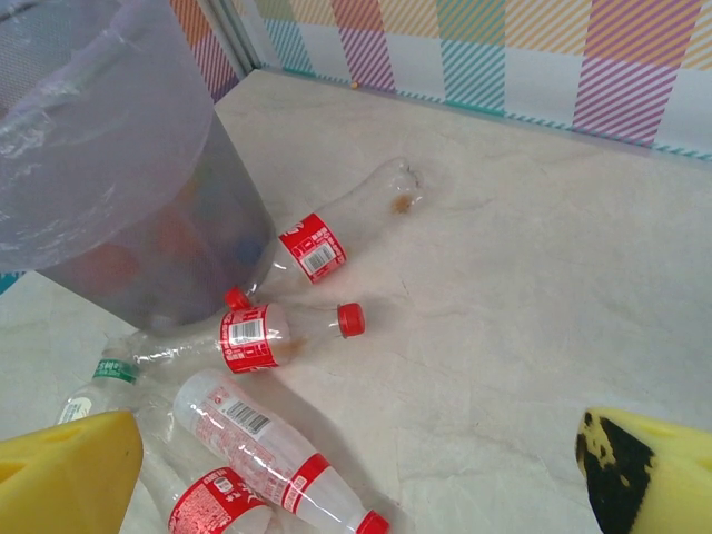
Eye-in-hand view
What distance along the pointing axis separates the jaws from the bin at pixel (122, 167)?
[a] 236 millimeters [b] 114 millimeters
a
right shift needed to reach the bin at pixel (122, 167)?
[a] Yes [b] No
b
